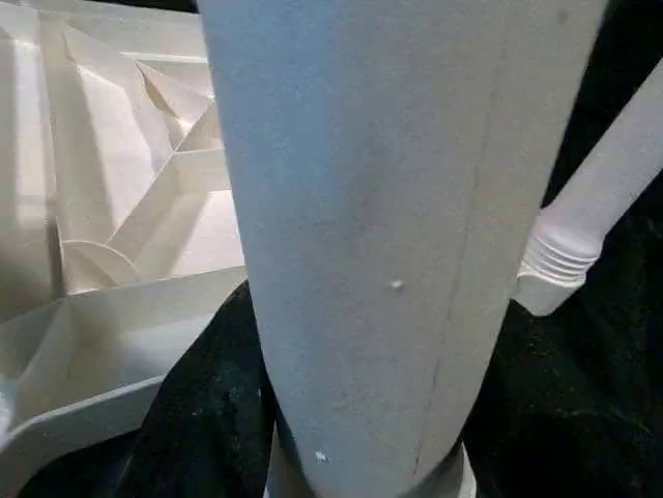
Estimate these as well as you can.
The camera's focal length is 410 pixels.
Compute the depth of point x=365, y=123 in camera coordinates. Round it. Answer: 4cm
The close leg seen at x=394, y=228: less than 2cm from camera? Yes or no? Answer: No
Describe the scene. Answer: A large, pale, tapered tube fills the middle of the view, with a few small white specks on its surface. To the left is a white piece divided by raised ribs, and to the right is a slimmer white tube with a ridged end. Dark material lies behind and around them.
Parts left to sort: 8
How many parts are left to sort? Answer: There are 8 parts left to sort.
Please report the distance between the lens and point x=377, y=144. Round it. Answer: 4cm
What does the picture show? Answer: It shows a close view of a pale tapered tube between a white ribbed piece and a slimmer white tube, over a dark background.
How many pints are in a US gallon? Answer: There are 8 US pints in a US gallon.
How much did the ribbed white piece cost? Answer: I can't tell its price from a photo.
